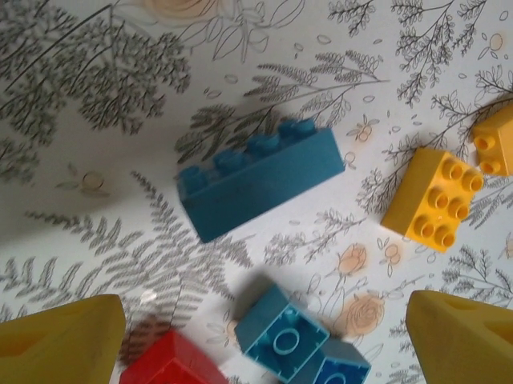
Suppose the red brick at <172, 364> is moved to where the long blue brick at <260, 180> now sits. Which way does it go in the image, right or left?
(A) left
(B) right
B
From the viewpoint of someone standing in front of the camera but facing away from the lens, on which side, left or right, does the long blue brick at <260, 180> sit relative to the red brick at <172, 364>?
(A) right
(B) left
A
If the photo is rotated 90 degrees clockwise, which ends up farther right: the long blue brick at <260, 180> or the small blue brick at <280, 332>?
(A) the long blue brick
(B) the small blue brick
A
